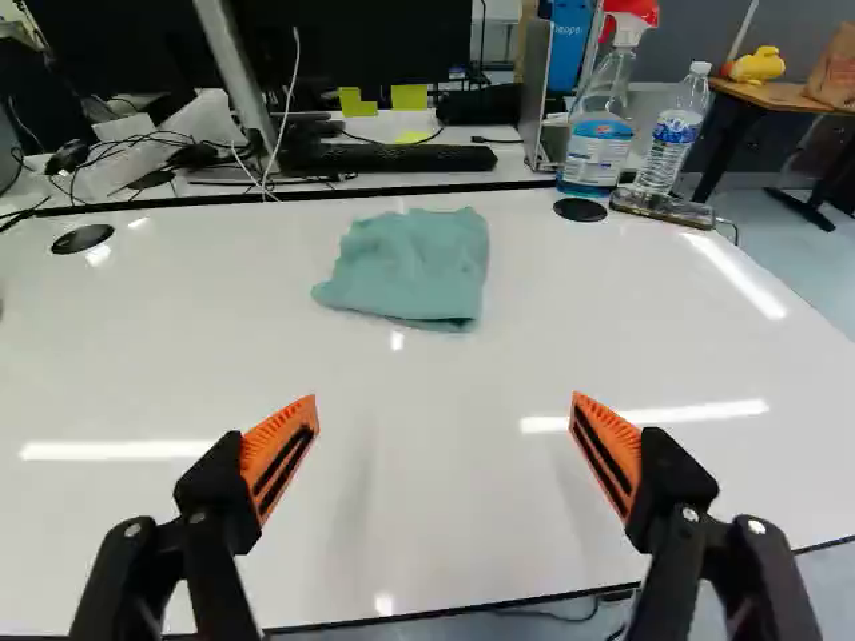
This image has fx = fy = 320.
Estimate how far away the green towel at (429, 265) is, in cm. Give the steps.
Real size ≈ 18.9 cm
Edges: (341, 253), (485, 273)
Apparent size = √((485 - 341)² + (273 - 253)²) = 145 px
Distance = focal length · real size / apparent size = 320 · 18.9 / 145 = 41.7 cm
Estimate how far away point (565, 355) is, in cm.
32.8
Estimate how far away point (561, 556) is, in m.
0.207
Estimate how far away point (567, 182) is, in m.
0.584
